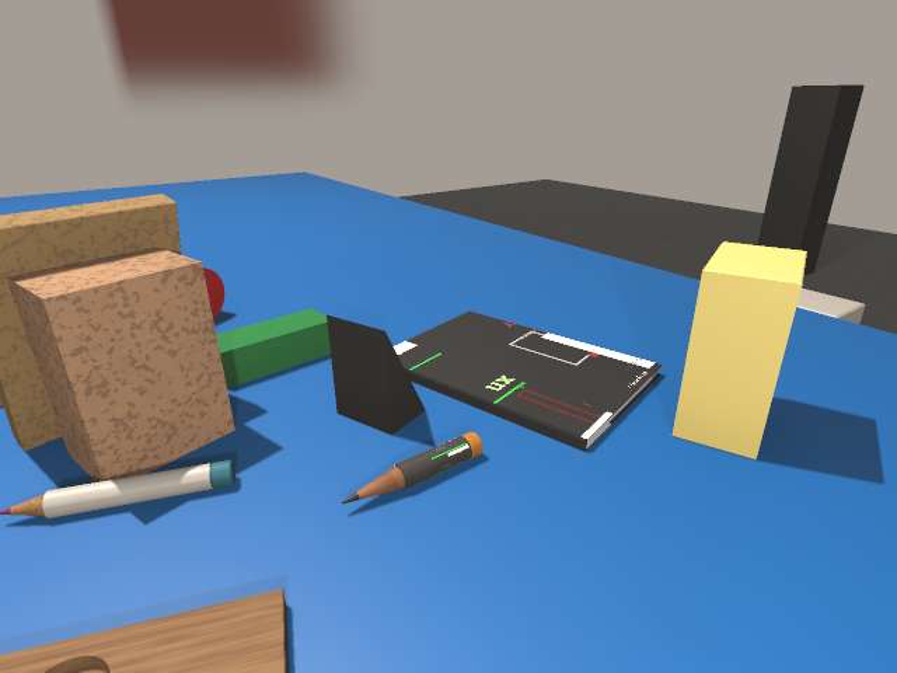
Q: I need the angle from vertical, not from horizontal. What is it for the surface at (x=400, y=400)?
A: 0°.
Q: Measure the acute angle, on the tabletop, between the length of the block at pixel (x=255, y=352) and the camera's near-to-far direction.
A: 49°.
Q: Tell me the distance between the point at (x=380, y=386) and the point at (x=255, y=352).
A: 13.4 cm.
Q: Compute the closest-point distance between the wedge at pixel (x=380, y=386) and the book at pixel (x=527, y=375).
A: 2.5 cm.
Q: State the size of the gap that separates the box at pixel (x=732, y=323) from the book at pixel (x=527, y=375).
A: 2.7 cm.
